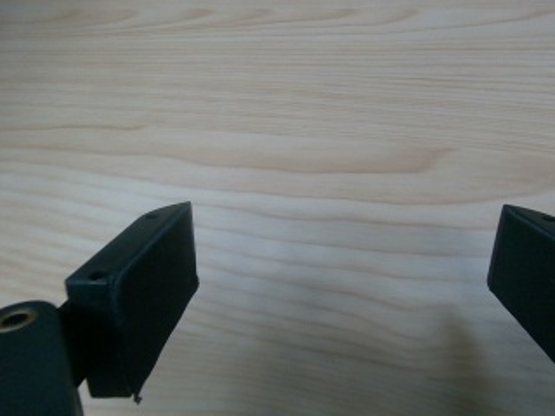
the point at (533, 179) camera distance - 0.129 meters
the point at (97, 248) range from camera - 0.146 meters
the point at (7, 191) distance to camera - 0.172 meters
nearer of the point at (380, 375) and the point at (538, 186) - the point at (380, 375)
